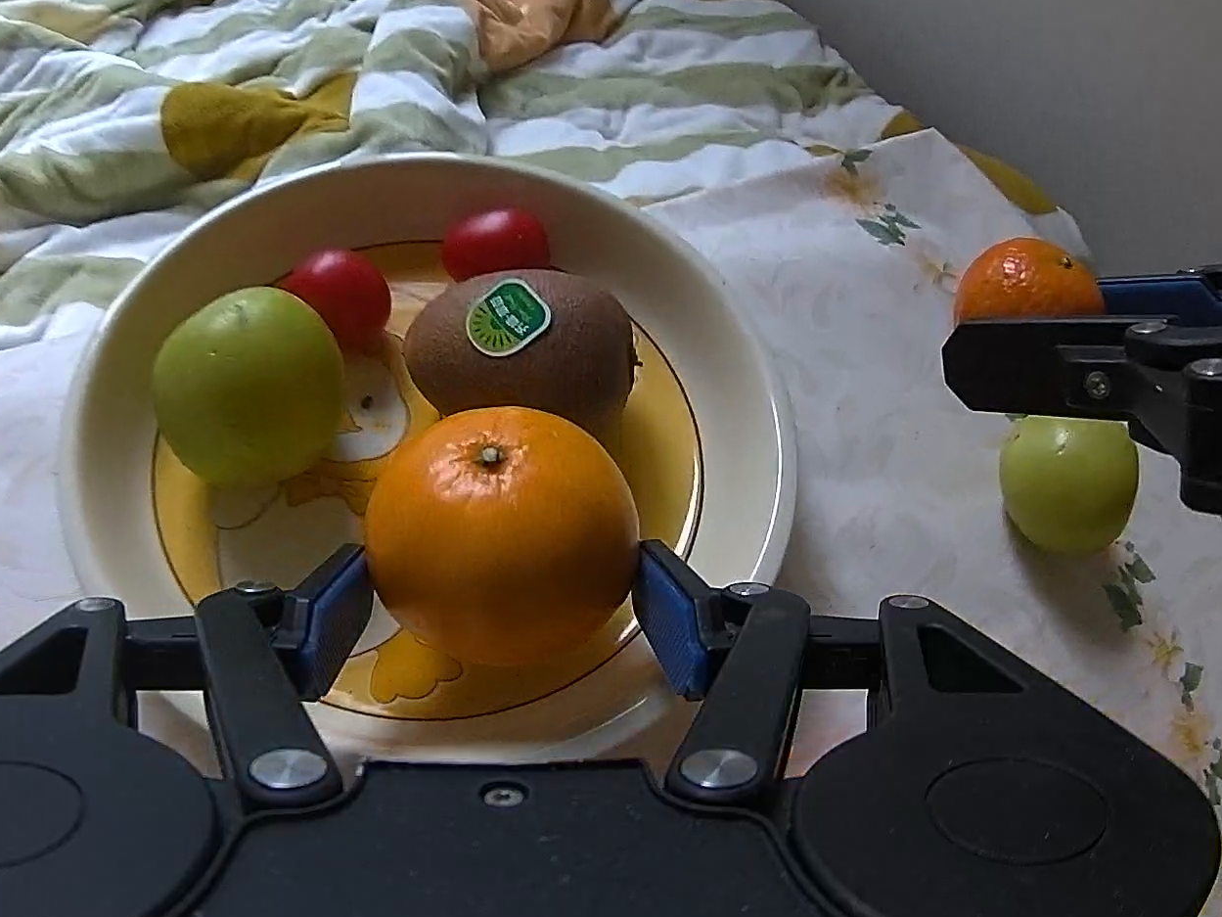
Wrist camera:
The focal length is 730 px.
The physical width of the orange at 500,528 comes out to 5 cm.
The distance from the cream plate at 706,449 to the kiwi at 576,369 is 5 cm.
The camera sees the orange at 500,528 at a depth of 12 cm.
